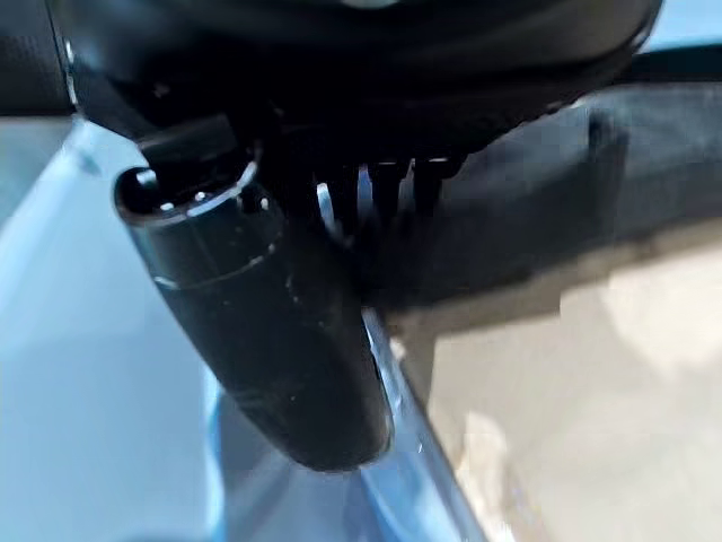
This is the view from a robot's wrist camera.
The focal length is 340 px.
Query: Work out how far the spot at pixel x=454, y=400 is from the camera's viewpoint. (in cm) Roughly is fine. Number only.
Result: 12
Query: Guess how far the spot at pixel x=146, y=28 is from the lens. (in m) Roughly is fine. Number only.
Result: 0.04
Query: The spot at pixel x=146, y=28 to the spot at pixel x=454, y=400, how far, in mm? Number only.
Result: 125
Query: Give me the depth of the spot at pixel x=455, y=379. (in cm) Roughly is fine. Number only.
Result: 13
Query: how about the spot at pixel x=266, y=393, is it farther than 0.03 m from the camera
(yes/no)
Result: yes
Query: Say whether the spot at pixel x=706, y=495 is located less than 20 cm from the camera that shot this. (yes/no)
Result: yes
